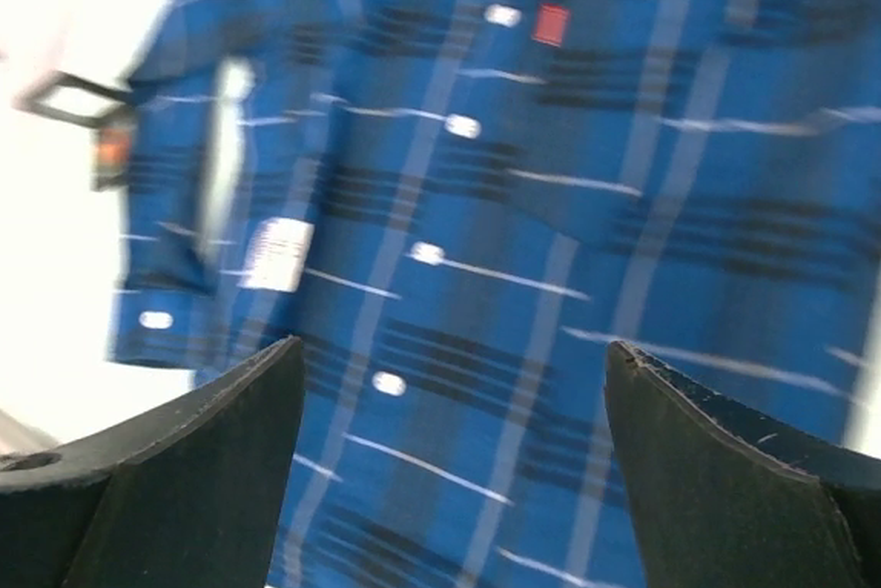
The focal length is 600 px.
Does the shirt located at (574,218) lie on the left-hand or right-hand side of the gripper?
right
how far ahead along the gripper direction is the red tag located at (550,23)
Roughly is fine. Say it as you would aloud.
two hundred seventy-three millimetres
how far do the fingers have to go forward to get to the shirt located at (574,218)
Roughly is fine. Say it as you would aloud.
one hundred sixty-one millimetres
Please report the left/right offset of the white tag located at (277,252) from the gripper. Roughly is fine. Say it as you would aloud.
one hundred eighteen millimetres to the left
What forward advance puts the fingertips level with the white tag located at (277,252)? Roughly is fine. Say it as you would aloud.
one hundred seventy-nine millimetres
